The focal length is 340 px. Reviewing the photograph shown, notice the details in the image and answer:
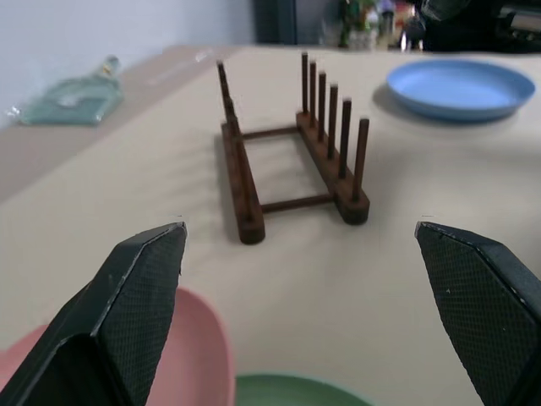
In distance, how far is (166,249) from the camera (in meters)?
0.085

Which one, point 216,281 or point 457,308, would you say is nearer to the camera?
point 457,308

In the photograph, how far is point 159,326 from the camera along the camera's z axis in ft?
0.254

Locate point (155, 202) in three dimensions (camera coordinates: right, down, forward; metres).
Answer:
(-0.117, -0.002, 0.339)

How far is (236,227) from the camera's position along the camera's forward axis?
0.981 ft

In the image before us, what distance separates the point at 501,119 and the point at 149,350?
48.9 centimetres

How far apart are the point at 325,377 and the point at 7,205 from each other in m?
0.382

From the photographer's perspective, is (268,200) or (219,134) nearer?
(268,200)

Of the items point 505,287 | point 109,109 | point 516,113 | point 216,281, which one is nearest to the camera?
point 505,287

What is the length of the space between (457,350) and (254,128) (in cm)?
39.4

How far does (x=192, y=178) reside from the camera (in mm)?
365

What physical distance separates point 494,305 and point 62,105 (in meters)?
0.649

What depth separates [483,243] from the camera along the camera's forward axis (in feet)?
0.250

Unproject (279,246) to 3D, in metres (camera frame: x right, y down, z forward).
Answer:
(0.007, 0.034, 0.274)

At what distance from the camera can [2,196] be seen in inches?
15.00

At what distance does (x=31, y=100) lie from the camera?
0.563m

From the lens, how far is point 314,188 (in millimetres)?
334

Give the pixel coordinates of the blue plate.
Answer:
(461, 86)
